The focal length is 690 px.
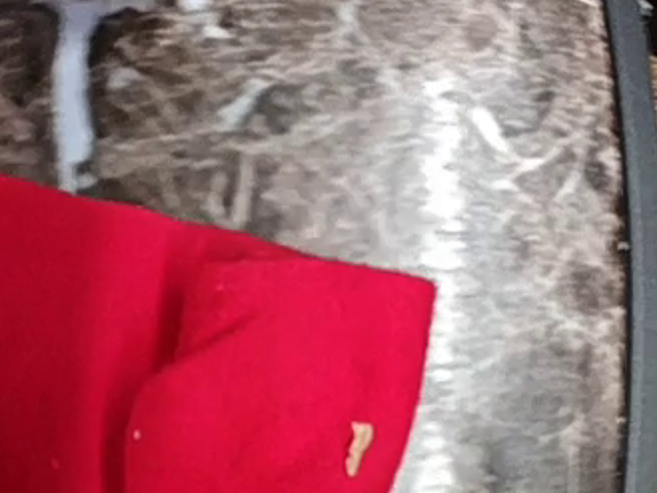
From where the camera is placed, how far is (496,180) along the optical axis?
0.382ft

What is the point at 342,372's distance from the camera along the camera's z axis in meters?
0.083

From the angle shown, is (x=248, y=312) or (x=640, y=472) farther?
(x=640, y=472)

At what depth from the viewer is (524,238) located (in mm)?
115

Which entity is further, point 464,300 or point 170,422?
point 464,300

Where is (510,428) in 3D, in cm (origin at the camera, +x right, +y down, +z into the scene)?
(3.1, 3.0, 10.9)

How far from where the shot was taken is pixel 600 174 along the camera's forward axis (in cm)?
12.0

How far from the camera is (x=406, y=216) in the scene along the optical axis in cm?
11.3

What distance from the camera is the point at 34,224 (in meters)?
0.100

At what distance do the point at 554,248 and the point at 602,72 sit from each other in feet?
0.122

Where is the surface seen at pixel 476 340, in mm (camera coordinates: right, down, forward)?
(24, 15, 111)

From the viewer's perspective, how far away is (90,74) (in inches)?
4.32

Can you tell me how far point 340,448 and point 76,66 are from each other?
7.7cm

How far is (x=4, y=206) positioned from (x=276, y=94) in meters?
0.048

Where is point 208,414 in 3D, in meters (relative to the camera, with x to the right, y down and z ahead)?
(-0.014, 0.020, 0.078)

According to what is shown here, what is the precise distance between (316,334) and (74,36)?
69mm

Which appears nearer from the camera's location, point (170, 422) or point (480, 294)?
point (170, 422)

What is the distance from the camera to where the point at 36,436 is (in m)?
0.095

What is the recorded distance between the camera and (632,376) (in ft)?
0.374

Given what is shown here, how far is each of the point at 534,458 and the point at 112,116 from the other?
0.298 feet

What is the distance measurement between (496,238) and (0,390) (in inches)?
3.31
